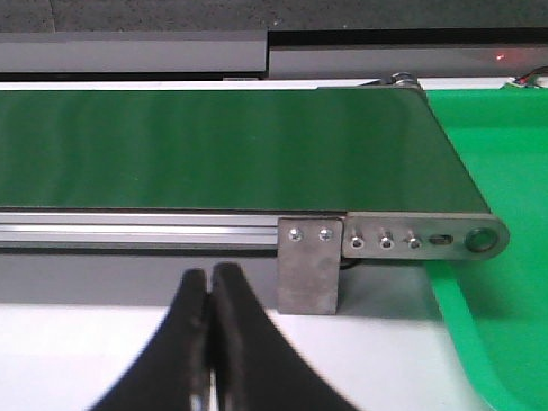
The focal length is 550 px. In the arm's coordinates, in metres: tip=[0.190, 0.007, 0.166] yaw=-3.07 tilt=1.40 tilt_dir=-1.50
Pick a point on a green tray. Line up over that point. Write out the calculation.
Green tray: pixel (506, 303)
Going straight down, the gripper lands: below the picture
Gap right in the picture ≈ 0.164 m
Gap up in the picture ≈ 0.150 m
Picture right, in the arm's axes = (cos(yaw), sin(yaw)) = (cos(-3.07), sin(-3.07)) = (-0.997, -0.072)
Picture up, in the arm's axes = (-sin(yaw), cos(yaw)) = (0.072, -0.997)
Move = gap right × picture right + gap up × picture up = 0.164 × (-0.997, -0.072) + 0.150 × (0.072, -0.997) = (-0.153, -0.161) m
Target = tip + move = (0.190, 0.007) + (-0.153, -0.161) = (0.037, -0.154) m
Length of the move = √((-0.153)² + (-0.161)²) = 0.222 m
Lined up to begin with (within 0.02 m)? 0.222 ≥ 0.02, so no
